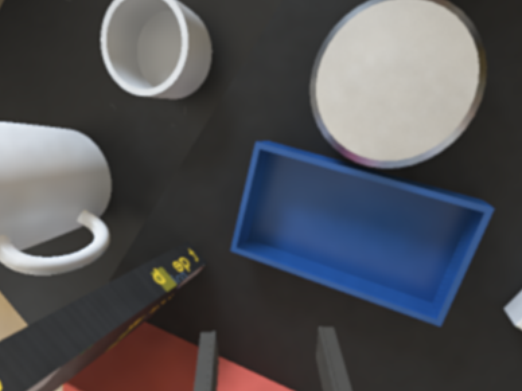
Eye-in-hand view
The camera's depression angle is 70 deg.
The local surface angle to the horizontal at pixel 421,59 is 0 deg.
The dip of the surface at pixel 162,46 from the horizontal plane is 0 deg.
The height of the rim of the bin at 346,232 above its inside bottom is 2 centimeters.
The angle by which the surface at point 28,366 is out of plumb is 0 deg.
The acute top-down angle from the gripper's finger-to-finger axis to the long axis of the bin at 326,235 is 16 deg.
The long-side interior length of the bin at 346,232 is 13 centimeters.
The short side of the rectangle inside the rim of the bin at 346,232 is 7 centimeters.
